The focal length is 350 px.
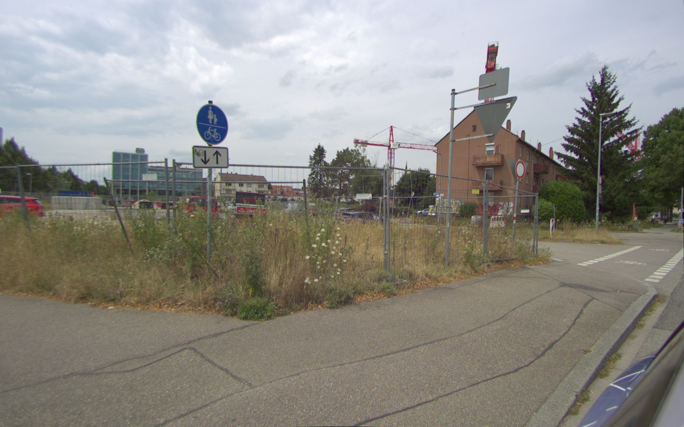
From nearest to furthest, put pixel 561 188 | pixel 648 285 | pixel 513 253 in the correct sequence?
pixel 648 285 → pixel 513 253 → pixel 561 188

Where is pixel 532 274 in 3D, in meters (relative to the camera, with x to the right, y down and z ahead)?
(4.10, 1.32, 7.44)

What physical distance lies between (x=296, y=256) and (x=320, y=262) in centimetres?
70

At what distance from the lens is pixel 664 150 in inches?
2120

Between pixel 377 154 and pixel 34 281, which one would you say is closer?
pixel 34 281

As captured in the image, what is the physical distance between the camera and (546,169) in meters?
45.3

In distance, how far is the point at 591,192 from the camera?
40.9 meters

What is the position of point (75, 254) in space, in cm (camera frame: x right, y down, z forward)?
(-448, 74, 605)

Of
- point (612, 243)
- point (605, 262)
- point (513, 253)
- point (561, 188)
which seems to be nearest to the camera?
point (513, 253)

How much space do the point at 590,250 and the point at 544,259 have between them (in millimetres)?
6776

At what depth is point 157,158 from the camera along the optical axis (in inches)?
222

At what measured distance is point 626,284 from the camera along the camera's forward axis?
23.3 feet

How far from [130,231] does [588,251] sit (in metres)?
16.2

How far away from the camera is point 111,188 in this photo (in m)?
6.15

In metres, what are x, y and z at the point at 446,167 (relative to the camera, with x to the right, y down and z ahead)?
(13.67, -5.14, 44.37)

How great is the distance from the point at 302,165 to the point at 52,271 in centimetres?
394

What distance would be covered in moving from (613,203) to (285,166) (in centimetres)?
4748

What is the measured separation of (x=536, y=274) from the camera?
7.53m

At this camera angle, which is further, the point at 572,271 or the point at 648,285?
the point at 572,271

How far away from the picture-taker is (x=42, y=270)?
5.22m

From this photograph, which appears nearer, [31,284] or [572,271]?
[31,284]

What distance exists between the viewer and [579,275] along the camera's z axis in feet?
25.3

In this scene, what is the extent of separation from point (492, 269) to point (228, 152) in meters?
5.96
